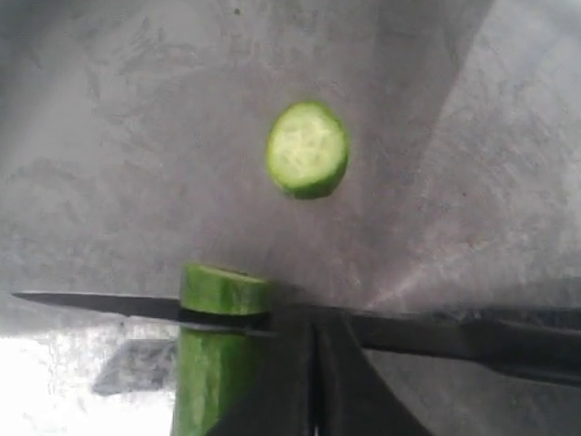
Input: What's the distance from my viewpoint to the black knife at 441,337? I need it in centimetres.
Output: 14 cm
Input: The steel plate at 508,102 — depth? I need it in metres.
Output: 0.15 m
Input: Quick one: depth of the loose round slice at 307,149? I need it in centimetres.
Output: 14 cm
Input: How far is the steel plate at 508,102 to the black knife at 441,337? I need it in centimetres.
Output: 7 cm
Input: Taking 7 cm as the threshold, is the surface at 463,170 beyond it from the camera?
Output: yep
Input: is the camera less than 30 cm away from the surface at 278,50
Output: yep
